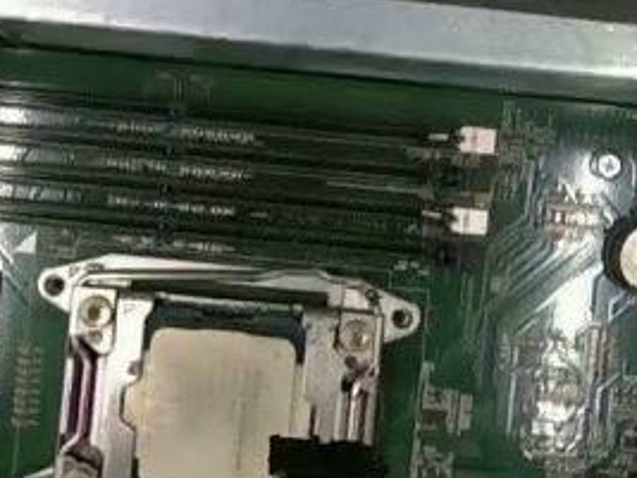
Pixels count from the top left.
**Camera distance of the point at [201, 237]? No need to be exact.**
approx. 26 cm

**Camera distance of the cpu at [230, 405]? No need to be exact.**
approx. 26 cm

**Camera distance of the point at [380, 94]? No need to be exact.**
approx. 26 cm

